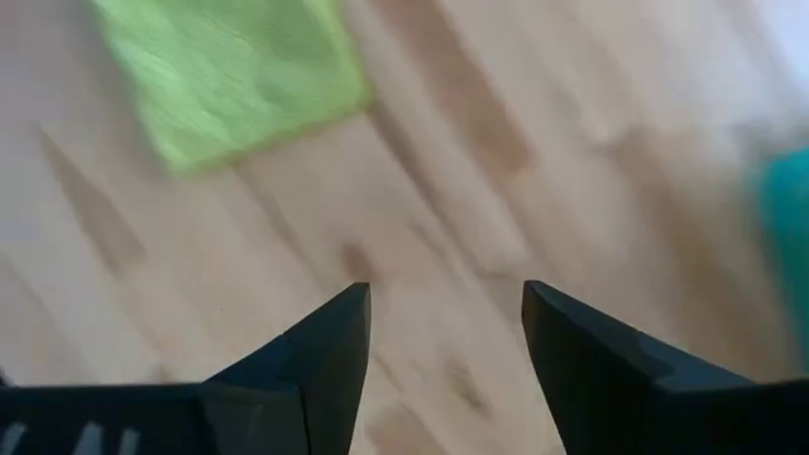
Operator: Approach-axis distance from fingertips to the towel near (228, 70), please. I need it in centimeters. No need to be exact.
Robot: 21 centimeters.
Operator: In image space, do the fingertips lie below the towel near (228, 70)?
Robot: Yes.
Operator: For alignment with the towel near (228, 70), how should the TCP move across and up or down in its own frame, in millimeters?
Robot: 138 millimeters to the left and 59 millimeters up.
